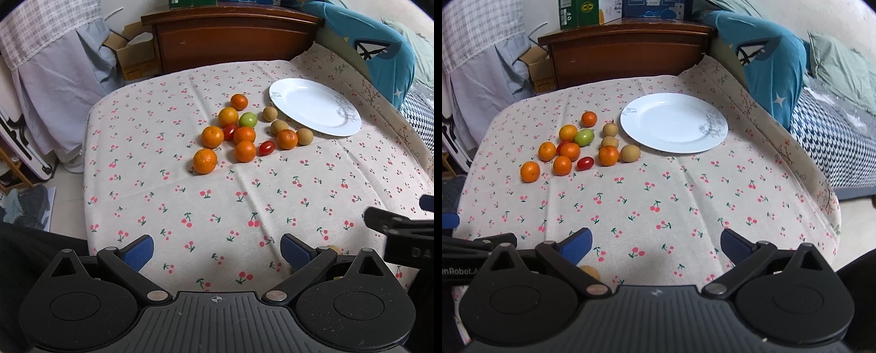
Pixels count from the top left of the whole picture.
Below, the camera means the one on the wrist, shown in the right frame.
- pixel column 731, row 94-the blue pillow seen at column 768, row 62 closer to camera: the blue pillow seen at column 768, row 62
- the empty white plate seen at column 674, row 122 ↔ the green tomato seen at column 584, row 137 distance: 0.173m
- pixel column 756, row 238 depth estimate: 0.230m
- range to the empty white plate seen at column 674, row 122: 0.381m
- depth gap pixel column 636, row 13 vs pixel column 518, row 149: 0.231m
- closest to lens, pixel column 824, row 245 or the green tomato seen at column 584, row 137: pixel column 824, row 245
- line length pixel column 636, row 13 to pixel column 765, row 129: 0.650m
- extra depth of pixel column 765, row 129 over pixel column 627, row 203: 0.059m
